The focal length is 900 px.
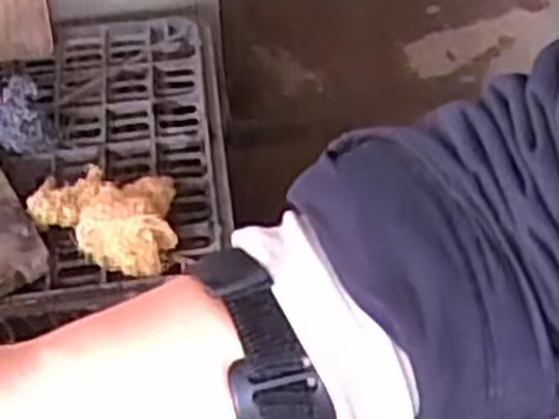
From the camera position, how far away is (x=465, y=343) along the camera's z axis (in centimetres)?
30.7

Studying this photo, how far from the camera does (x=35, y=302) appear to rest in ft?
2.319

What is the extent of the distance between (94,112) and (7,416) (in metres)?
0.614

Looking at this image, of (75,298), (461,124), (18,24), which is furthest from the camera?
(18,24)

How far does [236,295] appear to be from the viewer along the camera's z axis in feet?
0.983

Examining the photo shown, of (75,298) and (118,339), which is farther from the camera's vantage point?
(75,298)

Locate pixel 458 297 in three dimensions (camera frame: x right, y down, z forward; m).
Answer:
(0.059, 0.029, 0.305)

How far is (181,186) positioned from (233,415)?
49.9 cm

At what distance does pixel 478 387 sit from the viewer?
31.2cm

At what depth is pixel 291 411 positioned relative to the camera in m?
0.299

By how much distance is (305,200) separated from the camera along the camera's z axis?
0.323 m

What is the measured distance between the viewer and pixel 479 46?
1.388 m

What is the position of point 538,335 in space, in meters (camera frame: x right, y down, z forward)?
(0.087, 0.043, 0.316)

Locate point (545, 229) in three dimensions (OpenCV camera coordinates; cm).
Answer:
(8.7, 0.7, 30.7)

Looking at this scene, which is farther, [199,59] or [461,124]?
[199,59]

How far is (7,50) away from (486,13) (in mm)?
822

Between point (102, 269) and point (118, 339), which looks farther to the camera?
point (102, 269)

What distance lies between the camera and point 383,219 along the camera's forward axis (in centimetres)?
30.6

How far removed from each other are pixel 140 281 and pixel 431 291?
0.439 metres

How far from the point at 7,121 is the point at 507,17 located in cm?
90.6

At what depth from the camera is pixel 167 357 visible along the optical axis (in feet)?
0.964

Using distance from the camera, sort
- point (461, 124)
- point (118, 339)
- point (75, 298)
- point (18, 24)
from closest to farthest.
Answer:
point (118, 339) < point (461, 124) < point (75, 298) < point (18, 24)

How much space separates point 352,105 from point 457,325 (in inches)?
39.12
